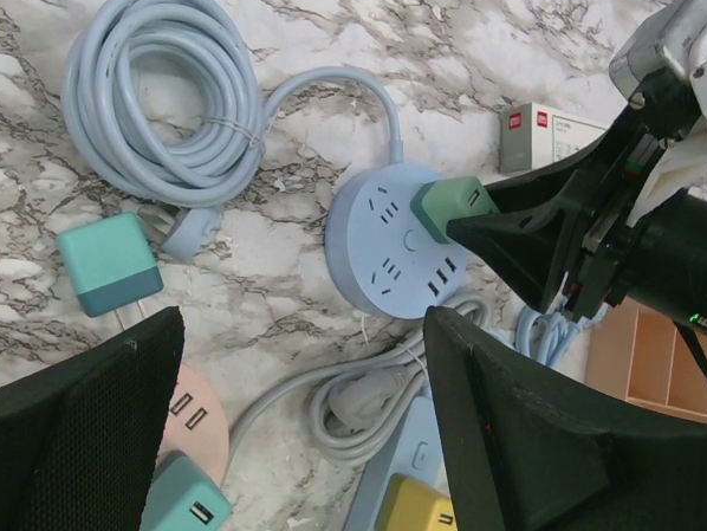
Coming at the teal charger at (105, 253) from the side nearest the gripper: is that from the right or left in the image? right
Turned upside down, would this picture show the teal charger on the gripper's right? yes
